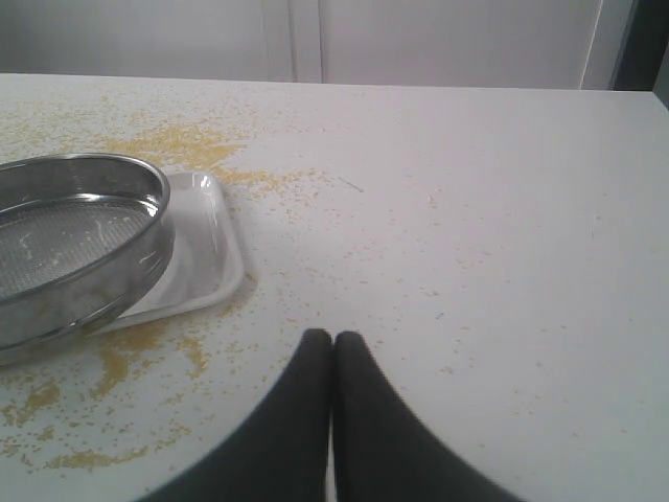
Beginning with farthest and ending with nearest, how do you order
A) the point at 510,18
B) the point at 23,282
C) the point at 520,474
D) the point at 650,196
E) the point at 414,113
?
the point at 510,18 → the point at 414,113 → the point at 650,196 → the point at 23,282 → the point at 520,474

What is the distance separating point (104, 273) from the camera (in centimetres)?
31.8

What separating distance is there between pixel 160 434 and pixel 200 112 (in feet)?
1.461

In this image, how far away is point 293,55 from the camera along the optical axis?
105.8 cm

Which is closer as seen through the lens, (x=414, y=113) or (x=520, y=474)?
(x=520, y=474)

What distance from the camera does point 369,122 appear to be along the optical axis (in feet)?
1.982

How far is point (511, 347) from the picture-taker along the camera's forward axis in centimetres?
32.8

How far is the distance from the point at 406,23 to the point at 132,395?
2.941ft

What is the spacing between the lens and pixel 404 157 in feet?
1.754

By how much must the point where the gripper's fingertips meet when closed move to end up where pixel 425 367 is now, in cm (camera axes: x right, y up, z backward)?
(5.7, -5.3, -19.7)

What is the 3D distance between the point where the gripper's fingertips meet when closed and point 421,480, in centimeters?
5.7

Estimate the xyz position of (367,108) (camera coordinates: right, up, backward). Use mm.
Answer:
(42, 150, -636)

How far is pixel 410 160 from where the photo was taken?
0.528 metres

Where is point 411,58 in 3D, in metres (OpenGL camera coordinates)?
(0.158, 0.347, -1.045)

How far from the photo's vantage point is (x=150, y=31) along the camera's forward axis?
1036mm

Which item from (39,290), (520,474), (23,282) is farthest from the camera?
(23,282)

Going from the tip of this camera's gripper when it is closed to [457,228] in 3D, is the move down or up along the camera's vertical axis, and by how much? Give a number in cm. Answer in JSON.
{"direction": "up", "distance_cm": 3.3}

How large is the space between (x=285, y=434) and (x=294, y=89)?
2.161 feet

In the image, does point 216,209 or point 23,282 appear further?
point 216,209

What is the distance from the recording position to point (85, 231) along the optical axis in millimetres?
433

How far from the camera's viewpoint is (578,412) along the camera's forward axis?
0.950ft

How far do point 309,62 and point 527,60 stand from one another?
1.431ft

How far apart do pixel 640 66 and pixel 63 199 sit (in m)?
1.040

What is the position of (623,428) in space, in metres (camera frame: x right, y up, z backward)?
(0.157, -0.107, -0.281)

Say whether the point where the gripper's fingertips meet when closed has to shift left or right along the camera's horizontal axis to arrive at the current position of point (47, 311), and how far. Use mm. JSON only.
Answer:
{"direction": "left", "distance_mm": 165}

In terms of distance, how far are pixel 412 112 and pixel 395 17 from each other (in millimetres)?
464

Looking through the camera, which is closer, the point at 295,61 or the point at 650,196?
the point at 650,196
